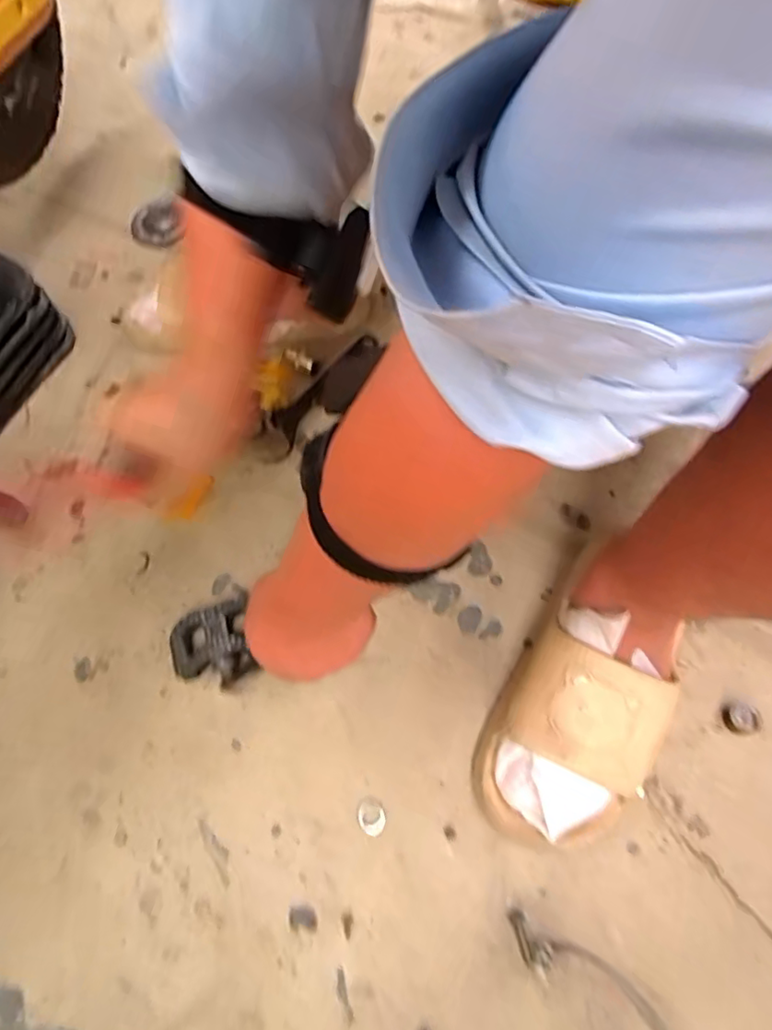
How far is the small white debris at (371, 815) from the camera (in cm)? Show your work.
Edges: (372, 798), (372, 837)
Actual size ≈ 3.1 cm
Size in the image = 837 - 798 = 39 px
Focal length ≈ 590 px
Depth = focal length * actual size / size in the image = 590 * 3.1 / 39 = 46.9 cm
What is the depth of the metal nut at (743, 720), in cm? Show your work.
Edges: (720, 718), (761, 718)
Actual size ≈ 3.3 cm
Size in the image = 761 - 720 = 41 px
Depth = focal length * actual size / size in the image = 590 * 3.3 / 41 = 47.5 cm
